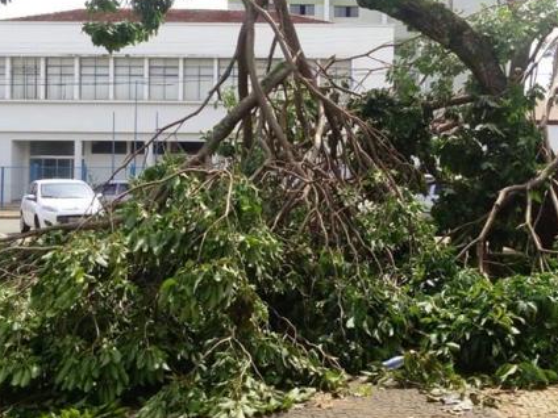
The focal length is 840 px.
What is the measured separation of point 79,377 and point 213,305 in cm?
109

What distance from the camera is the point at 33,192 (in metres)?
21.7

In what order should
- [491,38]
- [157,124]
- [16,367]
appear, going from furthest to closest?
[157,124]
[491,38]
[16,367]

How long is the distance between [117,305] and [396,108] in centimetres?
551

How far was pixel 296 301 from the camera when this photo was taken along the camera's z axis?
25.0 ft

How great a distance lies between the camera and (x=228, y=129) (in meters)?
9.43

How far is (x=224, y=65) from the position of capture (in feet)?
114

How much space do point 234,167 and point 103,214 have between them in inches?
58.1

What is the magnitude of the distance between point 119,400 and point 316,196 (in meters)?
2.95

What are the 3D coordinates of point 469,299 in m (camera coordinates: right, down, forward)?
(1.72, 0.81, 7.54)

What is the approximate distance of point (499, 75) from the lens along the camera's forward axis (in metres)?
10.6

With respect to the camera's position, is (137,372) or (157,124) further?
(157,124)

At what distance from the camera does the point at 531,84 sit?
11.0m

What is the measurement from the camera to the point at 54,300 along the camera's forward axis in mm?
6288

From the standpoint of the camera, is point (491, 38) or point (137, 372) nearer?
point (137, 372)

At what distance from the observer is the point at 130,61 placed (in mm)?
35301

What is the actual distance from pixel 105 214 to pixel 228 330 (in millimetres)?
2342

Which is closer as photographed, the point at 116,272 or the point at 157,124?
the point at 116,272

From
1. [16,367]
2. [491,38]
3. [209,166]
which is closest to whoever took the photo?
[16,367]

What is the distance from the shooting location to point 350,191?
8.70 meters

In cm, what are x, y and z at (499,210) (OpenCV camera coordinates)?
(259, 2, 976)

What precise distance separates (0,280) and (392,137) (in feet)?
16.9

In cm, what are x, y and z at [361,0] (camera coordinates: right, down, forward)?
(110, -281, 1109)
